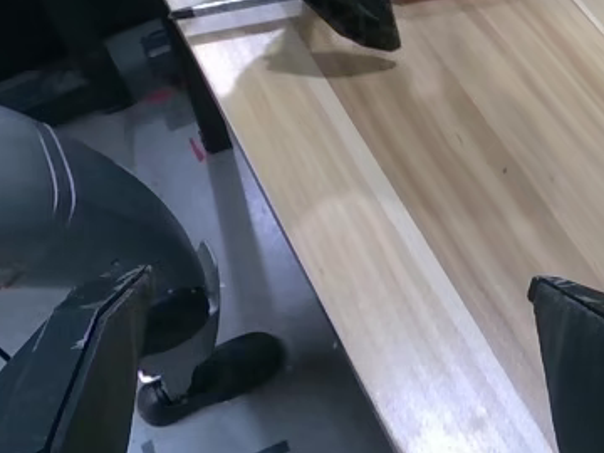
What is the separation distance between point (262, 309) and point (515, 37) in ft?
2.123

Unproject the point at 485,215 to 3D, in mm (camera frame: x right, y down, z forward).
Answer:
(84, -5, 306)

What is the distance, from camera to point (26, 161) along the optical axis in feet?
1.178

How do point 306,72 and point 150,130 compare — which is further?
point 150,130

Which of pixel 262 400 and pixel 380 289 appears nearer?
pixel 380 289

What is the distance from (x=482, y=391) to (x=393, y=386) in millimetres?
37

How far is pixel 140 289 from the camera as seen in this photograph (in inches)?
4.60

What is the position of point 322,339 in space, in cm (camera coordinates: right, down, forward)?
(2.8, 15.5, 90.9)

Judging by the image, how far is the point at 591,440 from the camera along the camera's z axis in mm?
102

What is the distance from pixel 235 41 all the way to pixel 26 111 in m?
0.748

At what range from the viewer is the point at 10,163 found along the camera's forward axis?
352 mm

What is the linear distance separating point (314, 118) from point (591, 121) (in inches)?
5.25

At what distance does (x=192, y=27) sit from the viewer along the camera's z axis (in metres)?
0.362

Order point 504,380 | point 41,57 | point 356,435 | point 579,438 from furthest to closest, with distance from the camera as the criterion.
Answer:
1. point 41,57
2. point 356,435
3. point 504,380
4. point 579,438

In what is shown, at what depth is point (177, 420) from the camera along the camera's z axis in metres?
0.868

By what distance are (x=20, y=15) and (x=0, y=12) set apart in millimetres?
30

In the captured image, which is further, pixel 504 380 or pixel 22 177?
pixel 22 177

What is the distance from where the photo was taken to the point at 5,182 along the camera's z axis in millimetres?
347

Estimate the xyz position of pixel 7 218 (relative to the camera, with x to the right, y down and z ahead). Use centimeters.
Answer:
(-15.7, -0.4, 35.2)

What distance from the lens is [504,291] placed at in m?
0.291

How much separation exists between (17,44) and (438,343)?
0.974m

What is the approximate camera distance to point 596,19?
1.151ft

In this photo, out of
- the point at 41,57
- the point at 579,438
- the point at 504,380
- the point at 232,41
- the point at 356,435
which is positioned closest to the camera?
the point at 579,438
